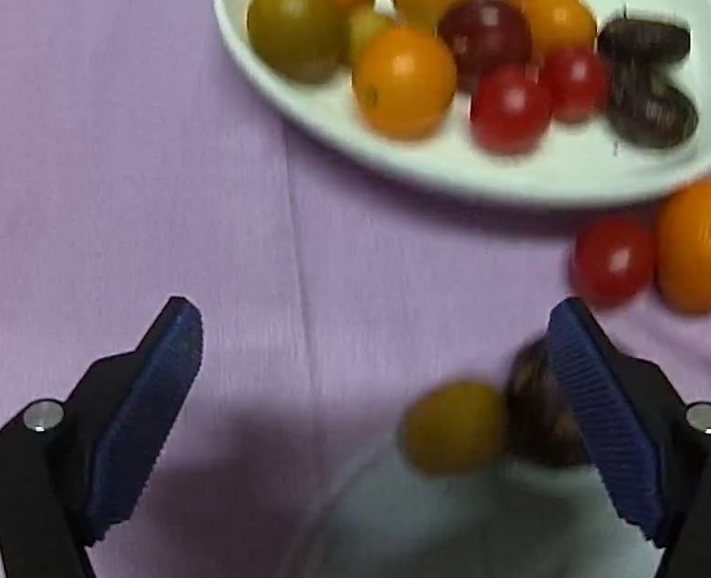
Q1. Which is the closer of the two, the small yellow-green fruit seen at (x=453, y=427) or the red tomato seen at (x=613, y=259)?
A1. small yellow-green fruit

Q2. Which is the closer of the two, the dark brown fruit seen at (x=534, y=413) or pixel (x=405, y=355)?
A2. dark brown fruit seen at (x=534, y=413)

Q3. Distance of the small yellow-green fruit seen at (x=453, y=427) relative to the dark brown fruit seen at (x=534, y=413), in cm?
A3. 2.2

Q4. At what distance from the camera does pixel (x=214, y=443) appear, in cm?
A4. 15.3

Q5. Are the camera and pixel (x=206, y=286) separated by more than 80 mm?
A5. Yes

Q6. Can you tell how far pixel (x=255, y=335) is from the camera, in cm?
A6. 16.9

